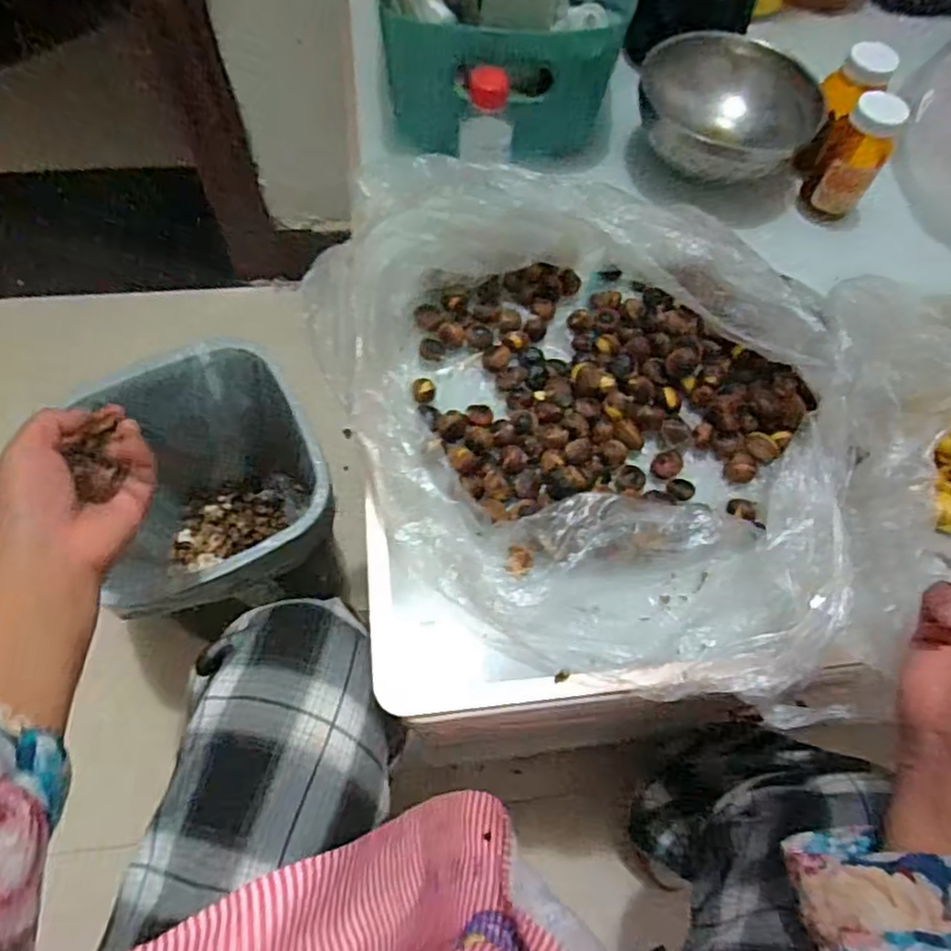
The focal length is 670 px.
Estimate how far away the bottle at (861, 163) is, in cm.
55.7
